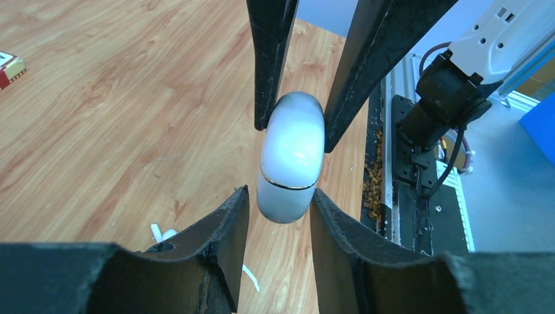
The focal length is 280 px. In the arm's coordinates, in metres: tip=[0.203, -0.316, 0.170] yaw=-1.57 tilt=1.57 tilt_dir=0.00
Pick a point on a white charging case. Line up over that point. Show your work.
White charging case: at (292, 150)
Spot straight below the gripper: (279, 192)
Error right in the picture ≈ -0.009 m (as if seen from straight overhead; perspective puts the point's pixel right of the landing spot)
Error up in the picture ≈ -0.019 m (as if seen from straight overhead; perspective puts the point's pixel above the landing spot)
Picture right, in the arm's axes = (cos(yaw), sin(yaw)) = (cos(-1.57), sin(-1.57)) = (0.001, -1.000)
Picture up, in the arm's axes = (-sin(yaw), cos(yaw)) = (1.000, 0.001)
Move = error right × picture right + error up × picture up = -0.009 × (0.001, -1.000) + (-0.019) × (1.000, 0.001) = (-0.019, 0.009) m
Goal = tip + move = (0.203, -0.316) + (-0.019, 0.009) = (0.184, -0.307) m
Distance to move = √((-0.019)² + 0.009²) = 0.021 m
Lined up before the move (within 0.02 m)? 0.021 ≥ 0.02, so no
